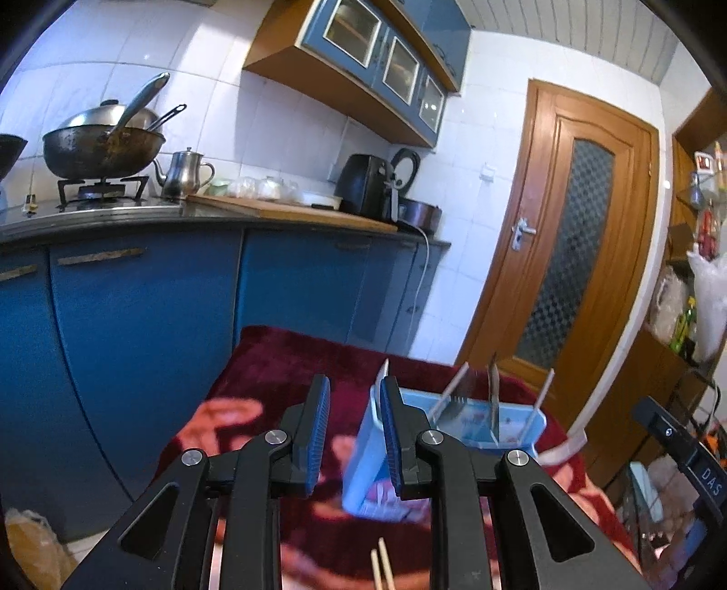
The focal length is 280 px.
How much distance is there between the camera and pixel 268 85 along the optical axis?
0.79 meters

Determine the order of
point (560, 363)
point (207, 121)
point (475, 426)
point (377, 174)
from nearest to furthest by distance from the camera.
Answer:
point (475, 426)
point (207, 121)
point (377, 174)
point (560, 363)

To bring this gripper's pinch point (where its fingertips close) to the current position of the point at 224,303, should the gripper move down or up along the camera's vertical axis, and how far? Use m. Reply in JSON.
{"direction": "up", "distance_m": 0.049}

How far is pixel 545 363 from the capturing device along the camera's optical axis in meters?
1.28

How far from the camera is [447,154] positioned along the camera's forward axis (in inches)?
54.70

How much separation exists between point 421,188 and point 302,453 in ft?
5.52

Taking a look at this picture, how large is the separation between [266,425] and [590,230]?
1589 millimetres

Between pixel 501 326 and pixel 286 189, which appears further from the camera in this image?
pixel 501 326

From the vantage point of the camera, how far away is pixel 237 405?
307 millimetres

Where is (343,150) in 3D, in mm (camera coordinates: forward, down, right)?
(1270, -818, -69)

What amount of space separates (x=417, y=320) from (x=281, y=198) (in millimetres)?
1043

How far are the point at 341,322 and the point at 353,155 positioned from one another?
732mm

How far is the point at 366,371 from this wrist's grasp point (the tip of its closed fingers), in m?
0.33

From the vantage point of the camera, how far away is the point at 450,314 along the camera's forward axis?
1566 millimetres

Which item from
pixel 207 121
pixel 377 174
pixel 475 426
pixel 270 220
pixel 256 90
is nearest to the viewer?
pixel 475 426

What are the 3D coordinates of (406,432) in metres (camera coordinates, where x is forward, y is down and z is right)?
(0.081, 0.038, 0.016)

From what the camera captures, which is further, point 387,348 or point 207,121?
point 387,348

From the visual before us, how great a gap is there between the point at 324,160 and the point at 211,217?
3.218ft

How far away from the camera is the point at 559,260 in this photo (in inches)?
45.57

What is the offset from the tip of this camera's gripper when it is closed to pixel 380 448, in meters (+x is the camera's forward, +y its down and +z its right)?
(0.058, 0.067, 0.018)

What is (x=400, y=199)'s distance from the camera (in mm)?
1356

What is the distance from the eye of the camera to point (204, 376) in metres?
0.54

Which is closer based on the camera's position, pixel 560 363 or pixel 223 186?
pixel 223 186

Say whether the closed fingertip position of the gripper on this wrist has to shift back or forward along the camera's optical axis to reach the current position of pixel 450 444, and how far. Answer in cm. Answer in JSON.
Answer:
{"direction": "back", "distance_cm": 5.8}

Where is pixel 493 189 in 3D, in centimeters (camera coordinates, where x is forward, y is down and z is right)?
(129.3, -65.8, 74.0)

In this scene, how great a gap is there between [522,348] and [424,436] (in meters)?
1.56

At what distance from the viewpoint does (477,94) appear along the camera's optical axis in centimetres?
118.0
